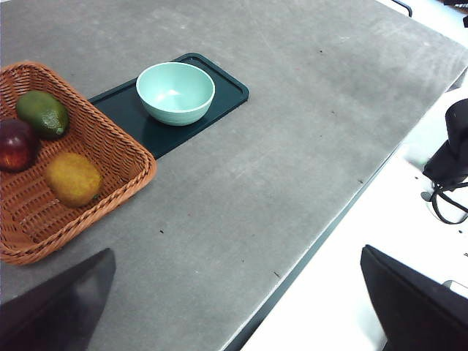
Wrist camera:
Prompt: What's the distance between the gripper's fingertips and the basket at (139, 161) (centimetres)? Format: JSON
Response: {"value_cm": 33}

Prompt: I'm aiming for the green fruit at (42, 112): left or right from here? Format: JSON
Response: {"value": "left"}

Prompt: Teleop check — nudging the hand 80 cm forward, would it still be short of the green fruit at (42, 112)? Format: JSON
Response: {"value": false}

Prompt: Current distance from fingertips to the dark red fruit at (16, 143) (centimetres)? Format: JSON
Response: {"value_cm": 41}

